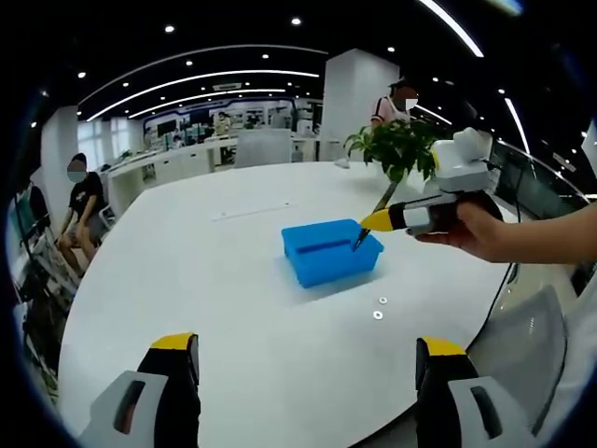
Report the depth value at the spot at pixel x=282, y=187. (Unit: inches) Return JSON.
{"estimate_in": 29.4}

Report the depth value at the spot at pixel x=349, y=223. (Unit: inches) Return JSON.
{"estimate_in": 17.1}

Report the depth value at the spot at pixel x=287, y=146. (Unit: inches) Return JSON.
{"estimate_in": 55.4}

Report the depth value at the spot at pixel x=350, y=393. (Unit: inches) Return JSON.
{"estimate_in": 7.4}

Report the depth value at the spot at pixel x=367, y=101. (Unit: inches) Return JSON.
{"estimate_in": 84.1}

